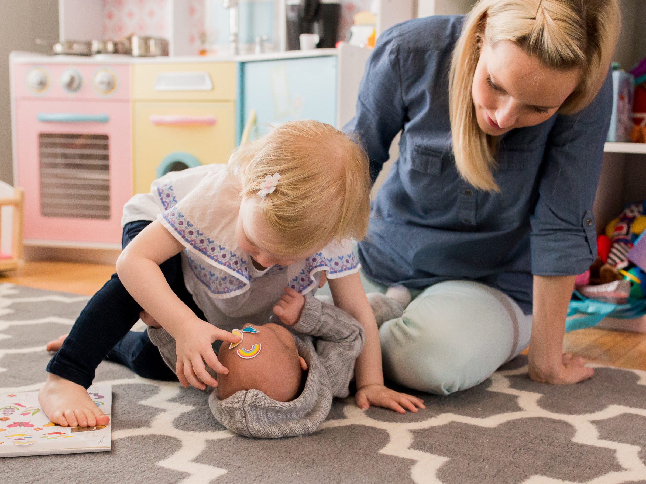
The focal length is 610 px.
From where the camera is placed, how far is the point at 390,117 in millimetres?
1117

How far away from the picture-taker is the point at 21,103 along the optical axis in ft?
7.47

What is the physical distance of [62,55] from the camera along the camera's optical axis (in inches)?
93.1

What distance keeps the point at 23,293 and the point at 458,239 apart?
4.05 ft

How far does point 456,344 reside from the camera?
97 centimetres

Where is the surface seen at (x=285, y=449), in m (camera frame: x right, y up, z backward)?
(-0.05, -0.26, -0.78)

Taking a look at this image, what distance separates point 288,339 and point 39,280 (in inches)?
54.2

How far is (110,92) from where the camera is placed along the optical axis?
7.31ft

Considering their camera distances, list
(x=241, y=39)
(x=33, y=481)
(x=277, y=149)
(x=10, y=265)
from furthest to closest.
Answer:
(x=241, y=39)
(x=10, y=265)
(x=277, y=149)
(x=33, y=481)

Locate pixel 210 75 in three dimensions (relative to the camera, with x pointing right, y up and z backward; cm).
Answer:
(-39, 57, -211)

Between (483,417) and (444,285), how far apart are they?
27 centimetres

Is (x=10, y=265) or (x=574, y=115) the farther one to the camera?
(x=10, y=265)

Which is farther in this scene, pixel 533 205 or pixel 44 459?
pixel 533 205

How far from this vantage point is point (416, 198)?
45.2 inches

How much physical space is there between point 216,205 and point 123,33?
2.29 metres

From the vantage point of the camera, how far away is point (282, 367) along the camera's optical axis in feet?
2.70

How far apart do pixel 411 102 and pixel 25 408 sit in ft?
2.56

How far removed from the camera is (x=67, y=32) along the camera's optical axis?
2.58 meters

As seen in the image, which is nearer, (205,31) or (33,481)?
(33,481)

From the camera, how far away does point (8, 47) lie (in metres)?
2.61

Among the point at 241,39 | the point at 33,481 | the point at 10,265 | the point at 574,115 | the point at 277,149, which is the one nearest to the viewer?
the point at 33,481

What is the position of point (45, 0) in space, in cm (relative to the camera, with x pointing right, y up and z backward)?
(-124, 108, -274)

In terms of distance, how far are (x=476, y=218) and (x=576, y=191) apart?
176 mm
